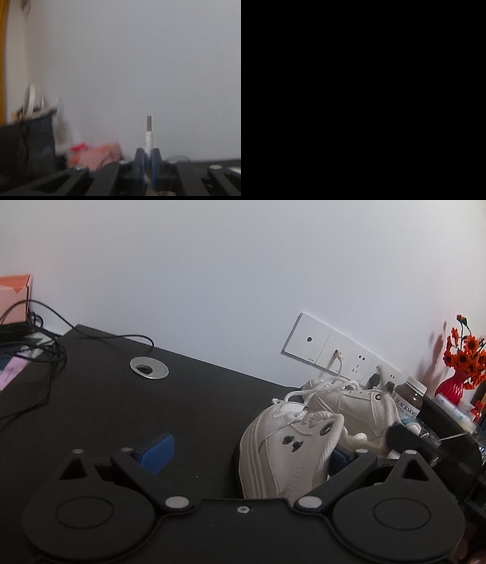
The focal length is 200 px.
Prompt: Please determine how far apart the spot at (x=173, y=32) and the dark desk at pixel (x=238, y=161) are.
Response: roughly 404 millimeters

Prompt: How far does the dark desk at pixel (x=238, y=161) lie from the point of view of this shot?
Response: roughly 409 millimeters

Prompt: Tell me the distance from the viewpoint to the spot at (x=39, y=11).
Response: roughly 1262 millimeters

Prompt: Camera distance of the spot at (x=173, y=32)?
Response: roughly 545 millimeters

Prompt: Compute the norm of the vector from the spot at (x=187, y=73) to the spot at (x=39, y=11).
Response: roughly 1215 millimeters

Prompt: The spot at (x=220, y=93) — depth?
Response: roughly 464 millimeters

